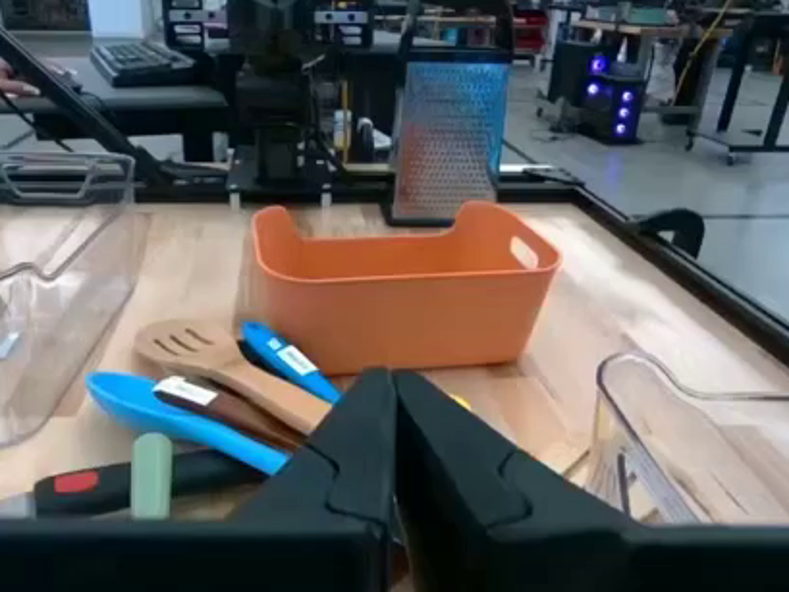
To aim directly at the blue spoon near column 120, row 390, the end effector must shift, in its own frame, down.
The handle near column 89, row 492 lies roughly 0.232 m from the fingertips.
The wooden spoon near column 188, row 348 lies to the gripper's left.
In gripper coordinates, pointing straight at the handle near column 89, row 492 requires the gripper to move down.
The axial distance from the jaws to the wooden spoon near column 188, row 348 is 0.283 m.
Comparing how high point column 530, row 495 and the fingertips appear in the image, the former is lower.
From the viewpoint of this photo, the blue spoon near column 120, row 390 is 0.362 m away.
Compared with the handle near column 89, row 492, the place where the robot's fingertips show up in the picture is higher.
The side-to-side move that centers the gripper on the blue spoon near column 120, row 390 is 0.133 m to the left.
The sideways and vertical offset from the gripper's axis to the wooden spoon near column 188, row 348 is 0.108 m to the left and 0.132 m down.
